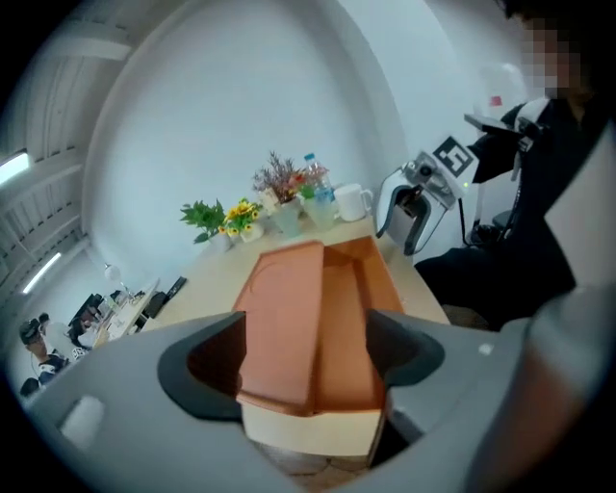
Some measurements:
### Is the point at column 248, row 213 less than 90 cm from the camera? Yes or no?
yes

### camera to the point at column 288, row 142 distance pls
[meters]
about 0.785 m

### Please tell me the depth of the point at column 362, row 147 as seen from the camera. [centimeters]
about 76.8 cm

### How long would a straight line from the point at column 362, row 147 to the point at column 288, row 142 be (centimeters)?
about 45.5 cm

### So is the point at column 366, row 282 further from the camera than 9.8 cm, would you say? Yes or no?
yes

